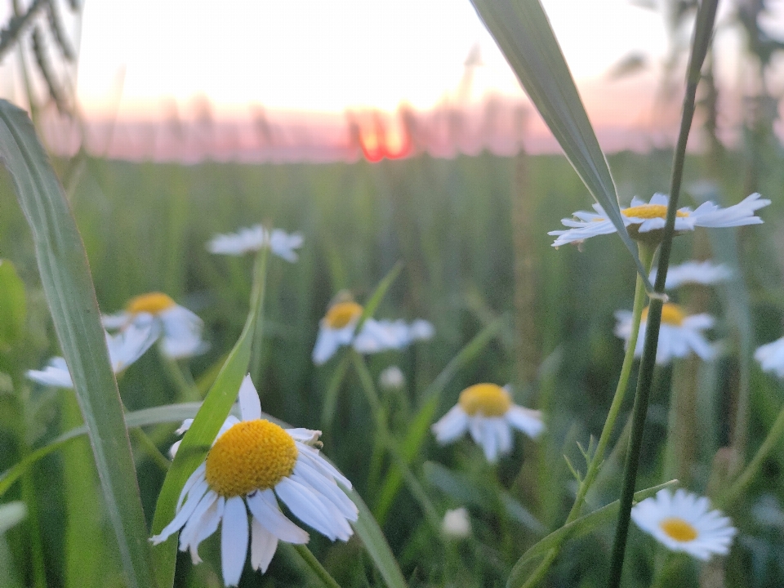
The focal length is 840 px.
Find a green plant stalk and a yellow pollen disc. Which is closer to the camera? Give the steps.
Green plant stalk: pixel (392, 441), depth ≈ 21.8 cm
Yellow pollen disc: pixel (250, 458), depth ≈ 12.7 cm
Comparison: 12.7 < 21.8
Closer: yellow pollen disc
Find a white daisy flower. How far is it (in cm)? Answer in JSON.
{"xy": [657, 217], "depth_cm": 13.8}
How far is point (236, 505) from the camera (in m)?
0.126
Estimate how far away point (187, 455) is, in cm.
12.7
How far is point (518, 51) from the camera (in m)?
0.111
